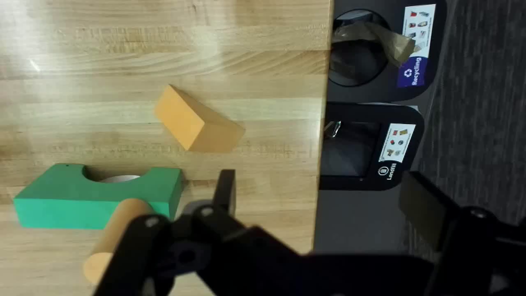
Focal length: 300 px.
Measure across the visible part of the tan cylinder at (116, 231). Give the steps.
Physical size ≈ 7.9 cm
Edge pixels: (84, 274), (141, 200)
Size in pixels = sqrt((141 - 84)^2 + (274 - 200)^2) = 93 px
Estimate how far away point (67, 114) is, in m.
0.34
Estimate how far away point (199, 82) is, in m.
0.34
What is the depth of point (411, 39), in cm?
72.4
